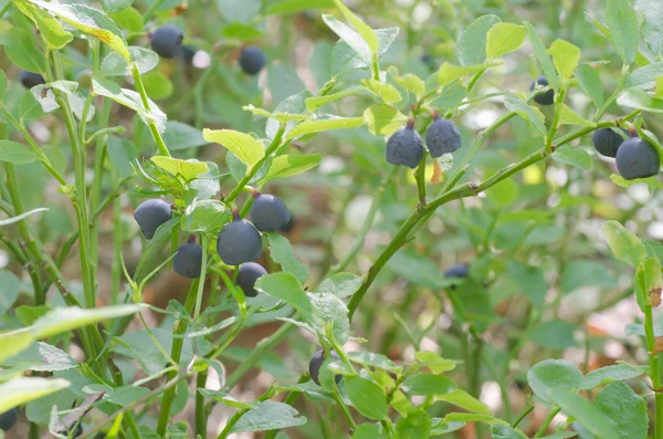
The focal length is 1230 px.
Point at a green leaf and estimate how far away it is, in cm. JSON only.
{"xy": [324, 125], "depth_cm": 20.9}
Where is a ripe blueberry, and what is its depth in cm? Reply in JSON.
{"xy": [239, 242], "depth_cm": 21.3}
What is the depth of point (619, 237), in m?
0.230
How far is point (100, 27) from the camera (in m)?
0.220
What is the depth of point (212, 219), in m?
0.215
